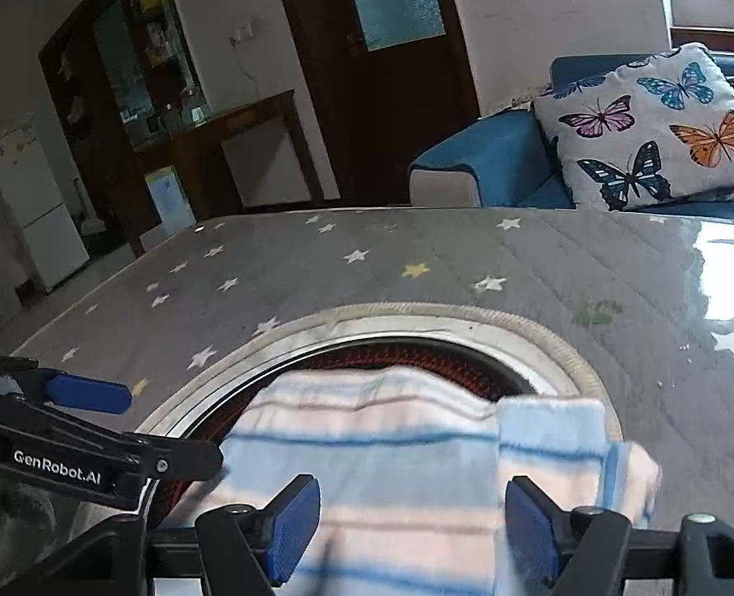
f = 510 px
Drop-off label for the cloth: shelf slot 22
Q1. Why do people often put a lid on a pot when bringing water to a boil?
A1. A lid keeps heat in, so the water boils faster.

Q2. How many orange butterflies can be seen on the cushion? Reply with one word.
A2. One

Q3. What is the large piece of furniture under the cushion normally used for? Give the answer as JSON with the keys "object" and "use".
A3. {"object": "sofa", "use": "sitting or relaxing on"}

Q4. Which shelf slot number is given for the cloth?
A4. The cloth goes in shelf slot 22.

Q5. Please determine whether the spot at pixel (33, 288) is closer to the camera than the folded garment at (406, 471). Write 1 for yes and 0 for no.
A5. 0

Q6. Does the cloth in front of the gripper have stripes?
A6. Yes, it has stripes.

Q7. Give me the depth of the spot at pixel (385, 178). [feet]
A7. 9

